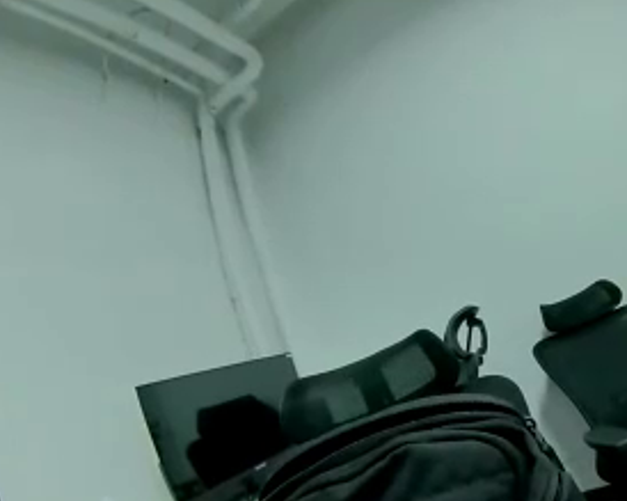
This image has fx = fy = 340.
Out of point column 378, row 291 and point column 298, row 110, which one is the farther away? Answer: Point column 298, row 110
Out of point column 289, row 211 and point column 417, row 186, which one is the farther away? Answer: Point column 289, row 211
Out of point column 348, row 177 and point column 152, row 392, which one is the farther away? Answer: Point column 348, row 177
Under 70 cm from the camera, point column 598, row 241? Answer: Nope
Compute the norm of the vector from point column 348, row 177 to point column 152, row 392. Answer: 140 cm
